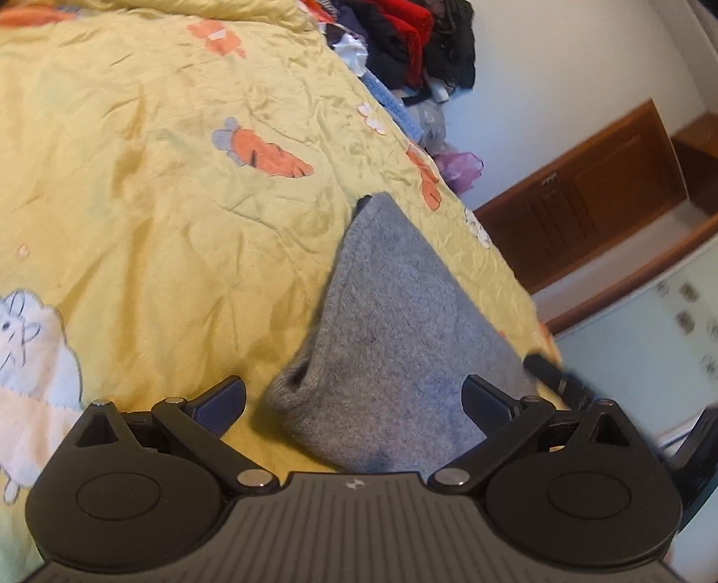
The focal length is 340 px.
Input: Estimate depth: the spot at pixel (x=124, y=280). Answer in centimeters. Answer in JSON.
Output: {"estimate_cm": 11.6}
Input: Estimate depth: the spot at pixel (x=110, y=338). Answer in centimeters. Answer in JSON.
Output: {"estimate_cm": 10.3}
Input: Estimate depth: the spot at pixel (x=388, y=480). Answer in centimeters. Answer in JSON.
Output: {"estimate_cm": 5.9}
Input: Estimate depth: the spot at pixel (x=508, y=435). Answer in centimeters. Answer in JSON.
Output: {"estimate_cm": 7.3}
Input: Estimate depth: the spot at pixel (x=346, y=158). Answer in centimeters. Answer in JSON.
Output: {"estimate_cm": 34.7}
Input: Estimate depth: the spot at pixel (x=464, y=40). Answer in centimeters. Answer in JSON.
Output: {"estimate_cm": 137.1}
